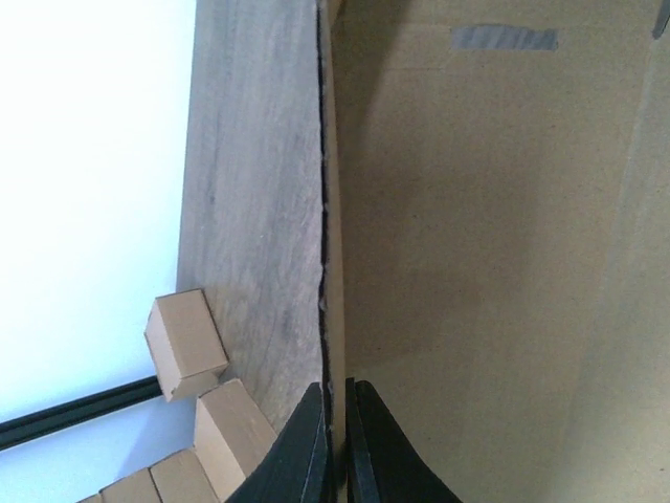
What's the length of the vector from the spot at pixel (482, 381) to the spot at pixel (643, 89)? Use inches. 4.8
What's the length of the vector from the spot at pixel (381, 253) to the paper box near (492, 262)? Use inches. 1.7
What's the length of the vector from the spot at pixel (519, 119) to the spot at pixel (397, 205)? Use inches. 2.1
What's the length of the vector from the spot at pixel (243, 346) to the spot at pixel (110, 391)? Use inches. 15.1
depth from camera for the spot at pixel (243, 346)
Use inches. 19.0
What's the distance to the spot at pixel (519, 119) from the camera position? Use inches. 5.8
